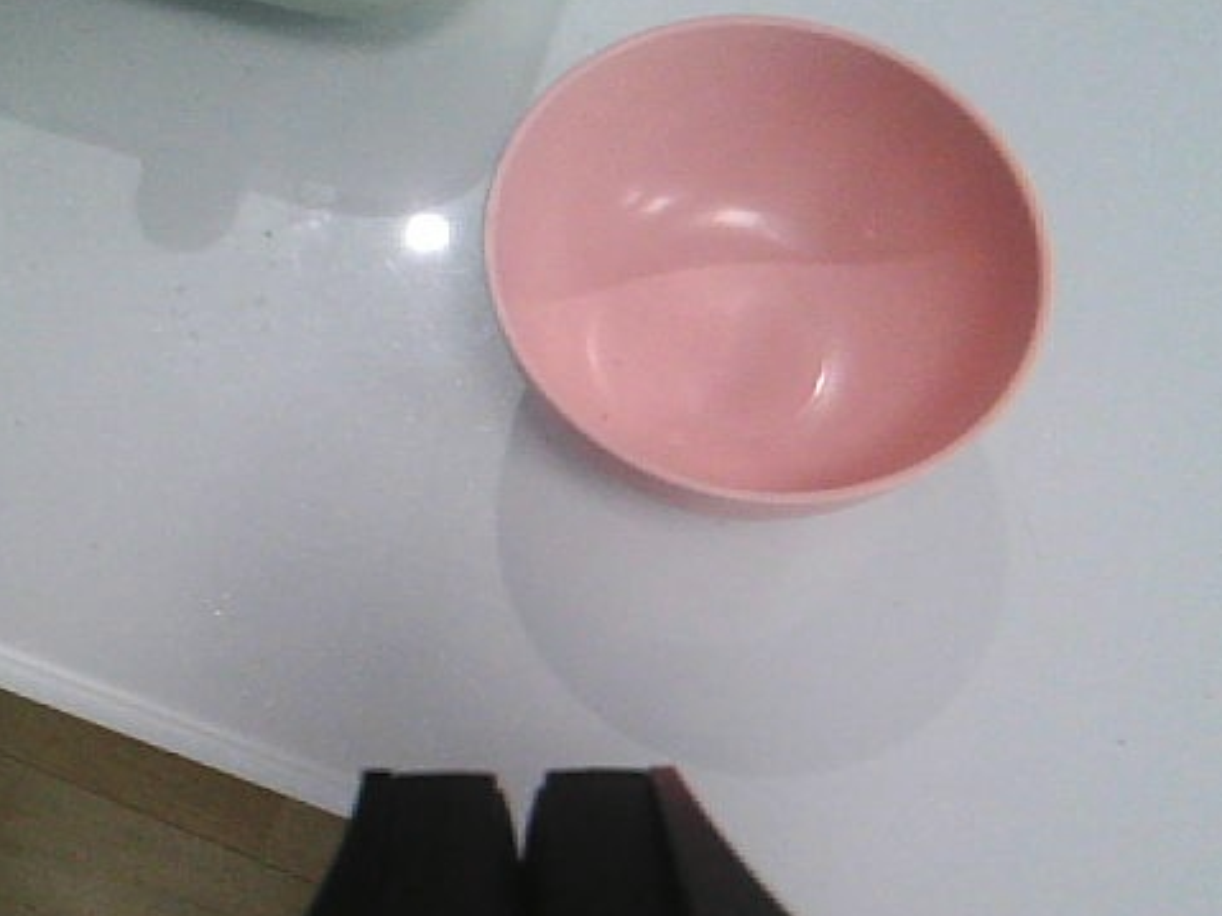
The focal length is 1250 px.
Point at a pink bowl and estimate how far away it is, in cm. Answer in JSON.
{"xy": [769, 256], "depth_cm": 34.9}
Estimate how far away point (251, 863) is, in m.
1.071
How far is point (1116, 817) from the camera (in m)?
0.312
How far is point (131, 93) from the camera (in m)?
0.382
